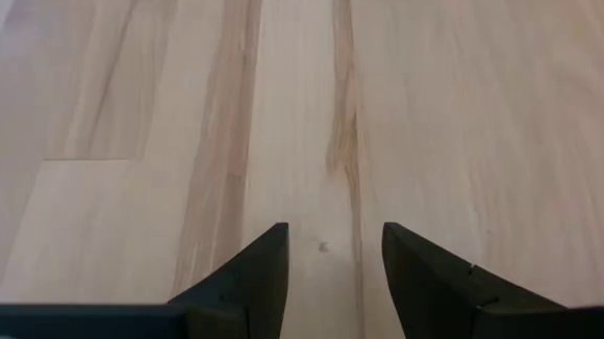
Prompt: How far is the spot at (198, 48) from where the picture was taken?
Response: Around 17.2cm

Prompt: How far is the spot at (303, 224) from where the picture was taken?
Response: Around 13.5cm

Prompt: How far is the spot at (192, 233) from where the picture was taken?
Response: Around 13.6cm

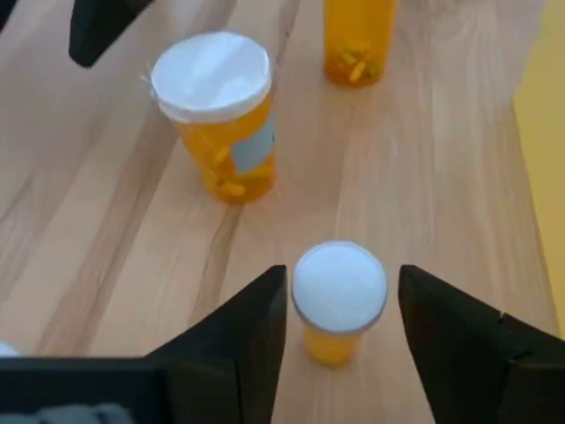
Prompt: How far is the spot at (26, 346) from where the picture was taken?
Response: Around 16.4cm

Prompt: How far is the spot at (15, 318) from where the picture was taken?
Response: Around 17.1cm

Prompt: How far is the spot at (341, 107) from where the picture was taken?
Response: Around 22.2cm

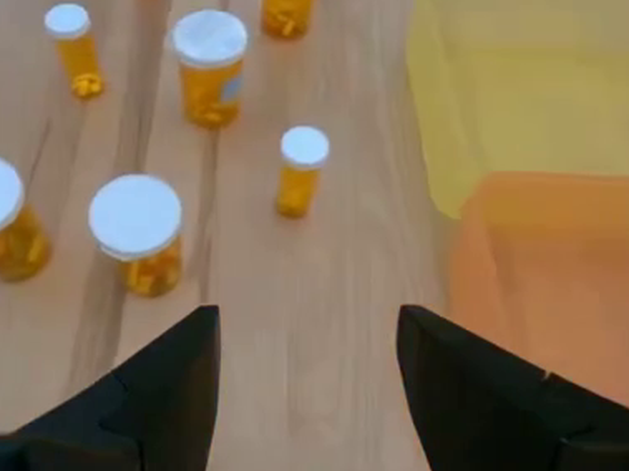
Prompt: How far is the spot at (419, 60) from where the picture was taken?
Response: Around 38.3cm

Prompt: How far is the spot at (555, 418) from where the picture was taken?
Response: Around 6.5cm

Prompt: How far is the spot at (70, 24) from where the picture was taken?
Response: Around 31.7cm

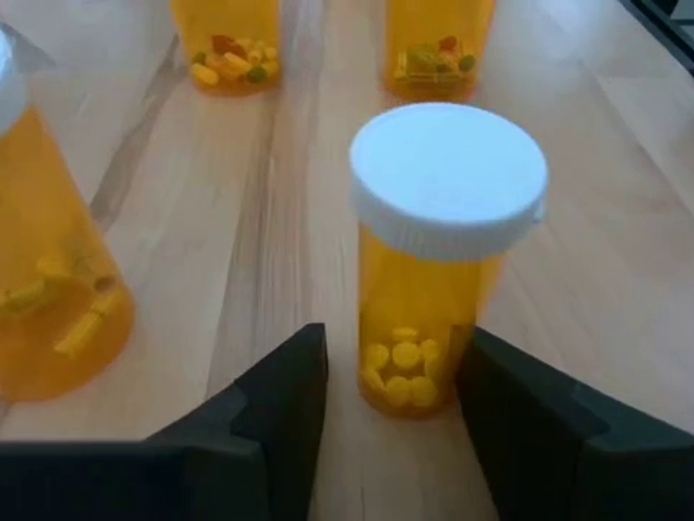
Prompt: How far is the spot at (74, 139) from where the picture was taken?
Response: Around 16.6cm

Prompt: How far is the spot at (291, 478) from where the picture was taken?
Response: Around 7.3cm

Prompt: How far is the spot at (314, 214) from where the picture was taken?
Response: Around 14.1cm

